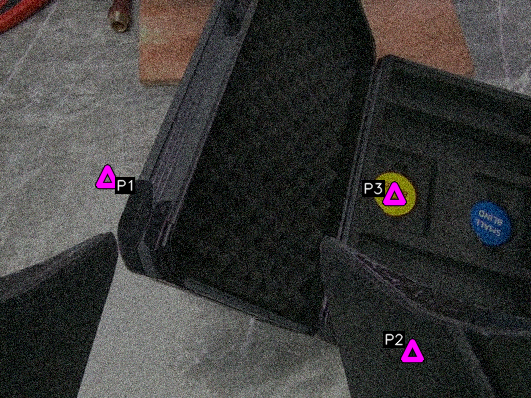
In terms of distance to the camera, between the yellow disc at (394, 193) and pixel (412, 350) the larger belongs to the yellow disc at (394, 193).
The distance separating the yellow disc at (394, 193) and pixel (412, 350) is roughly 34.1 cm.
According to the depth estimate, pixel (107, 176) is 39.0 cm from the camera.
